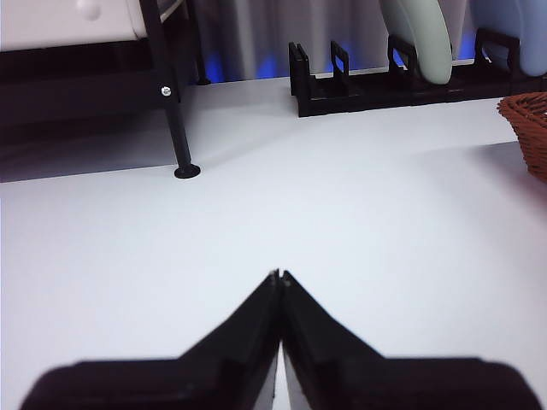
Pixel <126, 102> appears at a camera distance of 14.3 inches.
Pixel <267, 28> lies at roughly 28.0 inches from the camera.
The estimated depth of pixel <173, 166> from the camera is 17.5 inches.
Of the two, pixel <186, 253> and pixel <225, 56>, the one nearest the camera is pixel <186, 253>.
Pixel <489, 322> has a depth from the camera of 9.4 inches.
The distance separating pixel <489, 322> and pixel <225, 56> is roughly 25.8 inches.
